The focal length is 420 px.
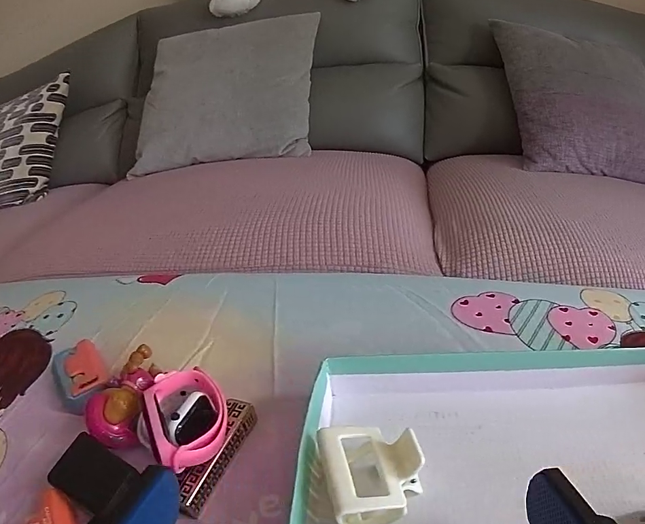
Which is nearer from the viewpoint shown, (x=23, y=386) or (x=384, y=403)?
(x=384, y=403)

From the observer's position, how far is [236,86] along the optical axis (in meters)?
0.82

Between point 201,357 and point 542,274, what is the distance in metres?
0.36

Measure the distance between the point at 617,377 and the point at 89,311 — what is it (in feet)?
1.54

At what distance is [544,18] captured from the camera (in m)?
0.81

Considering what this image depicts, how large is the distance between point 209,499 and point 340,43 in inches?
38.85

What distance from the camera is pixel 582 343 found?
27.6cm

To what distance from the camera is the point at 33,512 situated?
0.19m

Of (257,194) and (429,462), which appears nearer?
(429,462)

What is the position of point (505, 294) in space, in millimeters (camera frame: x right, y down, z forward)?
(161, 24, 345)

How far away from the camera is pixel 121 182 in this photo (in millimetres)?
861

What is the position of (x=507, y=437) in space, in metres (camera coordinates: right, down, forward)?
(0.107, 0.098, 0.208)

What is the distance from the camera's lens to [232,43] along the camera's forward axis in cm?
84.9

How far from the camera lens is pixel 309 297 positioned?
0.36 m

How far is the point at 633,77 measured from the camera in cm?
68.9

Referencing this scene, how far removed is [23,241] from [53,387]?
0.53 meters

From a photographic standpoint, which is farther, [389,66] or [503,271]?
[389,66]
